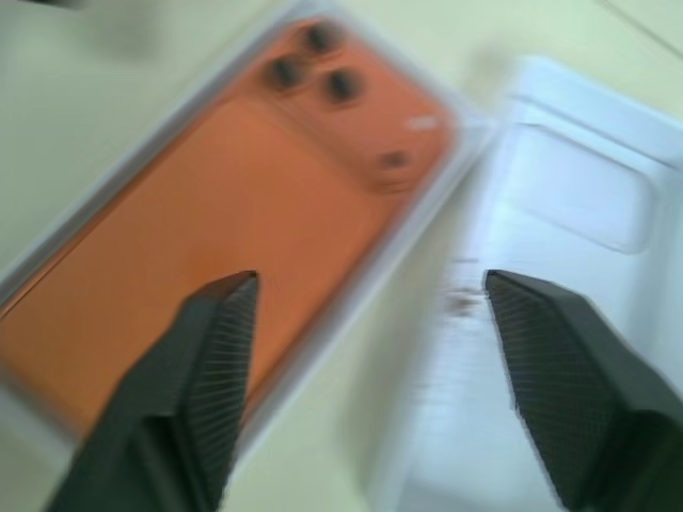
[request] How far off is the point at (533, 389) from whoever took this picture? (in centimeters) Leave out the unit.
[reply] 7.8
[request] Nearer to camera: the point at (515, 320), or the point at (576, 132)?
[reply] point at (515, 320)
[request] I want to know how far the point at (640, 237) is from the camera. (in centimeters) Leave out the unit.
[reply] 22.0
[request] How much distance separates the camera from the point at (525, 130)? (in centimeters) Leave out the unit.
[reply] 22.3
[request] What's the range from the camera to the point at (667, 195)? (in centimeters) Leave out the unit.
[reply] 22.6
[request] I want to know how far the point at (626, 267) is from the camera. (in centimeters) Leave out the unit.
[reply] 21.4
